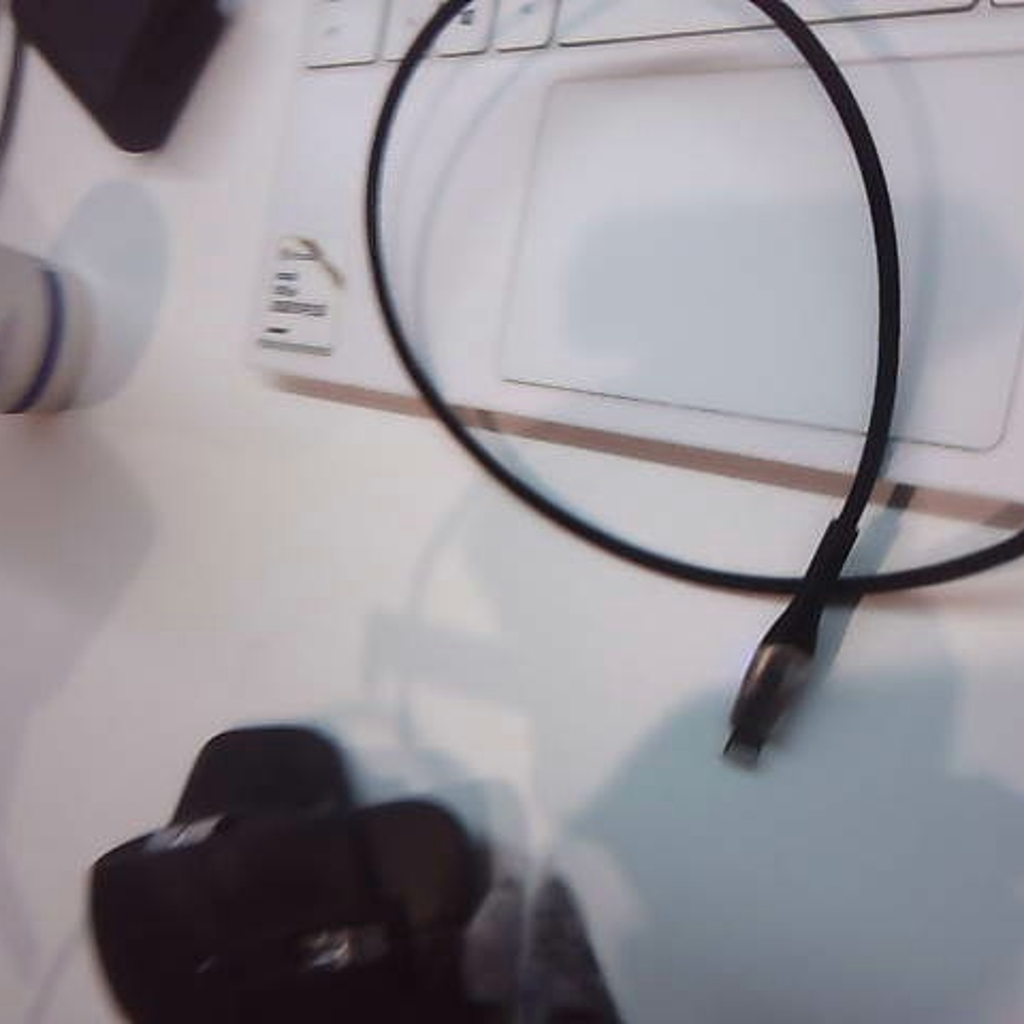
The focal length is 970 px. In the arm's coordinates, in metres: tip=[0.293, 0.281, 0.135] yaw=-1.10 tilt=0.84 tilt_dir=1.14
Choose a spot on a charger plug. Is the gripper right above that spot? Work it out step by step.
Charger plug: pixel (773, 688)
Going straight down, the gripper lands at: (881, 754)
Error right in the image ≈ -0.016 m
Error up in the image ≈ 0.012 m
Image right, in the arm's axes = (cos(yaw), sin(yaw)) = (cos(-1.10), sin(-1.10)) = (0.454, -0.891)
Image up, in the arm's axes = (-sin(yaw), cos(yaw)) = (0.891, 0.454)
Move = error right × image right + error up × image up = -0.016 × (0.454, -0.891) + 0.012 × (0.891, 0.454) = (0.003, 0.020) m
New position = tip + move = (0.293, 0.281) + (0.003, 0.020) = (0.296, 0.301) m
Distance to move = √(0.003² + 0.020²) = 0.02022 m
Lined up (within 0.02 m)? 0.02022 ≥ 0.02, so no
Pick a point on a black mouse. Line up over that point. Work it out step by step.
Black mouse: pixel (286, 899)
Going straight down, the gripper lands at: (881, 754)
Error right in the image ≈ -0.116 m
Error up in the image ≈ -0.039 m
Image right, in the arm's axes = (cos(yaw), sin(yaw)) = (cos(-1.10), sin(-1.10)) = (0.454, -0.891)
Image up, in the arm's axes = (-sin(yaw), cos(yaw)) = (0.891, 0.454)
Move = error right × image right + error up × image up = -0.116 × (0.454, -0.891) + (-0.039) × (0.891, 0.454) = (-0.087, 0.086) m
New position = tip + move = (0.293, 0.281) + (-0.087, 0.086) = (0.206, 0.367) m
Distance to move = √((-0.087)² + 0.086²) = 0.122 m
Lined up already (within 0.02 m)? 0.122 ≥ 0.02, so no
